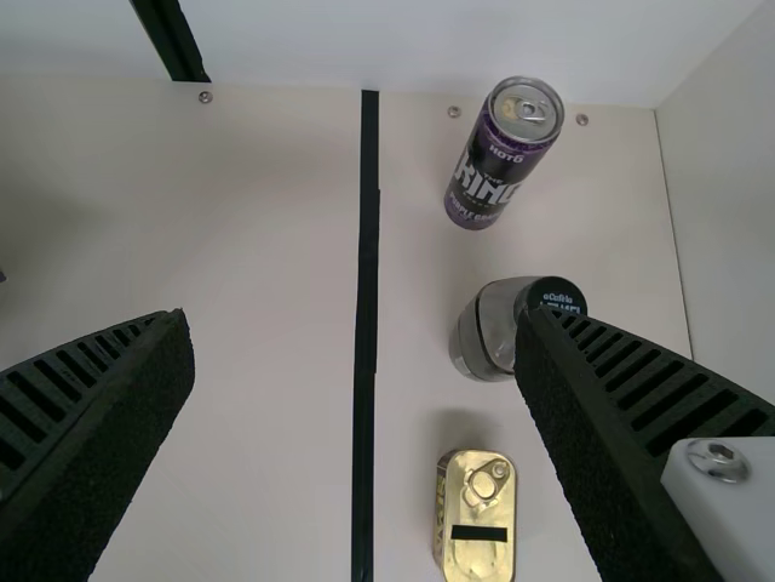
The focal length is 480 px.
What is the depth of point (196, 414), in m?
0.40
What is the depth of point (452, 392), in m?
0.42
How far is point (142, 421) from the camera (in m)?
0.09
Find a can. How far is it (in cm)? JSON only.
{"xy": [517, 126], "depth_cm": 32.5}
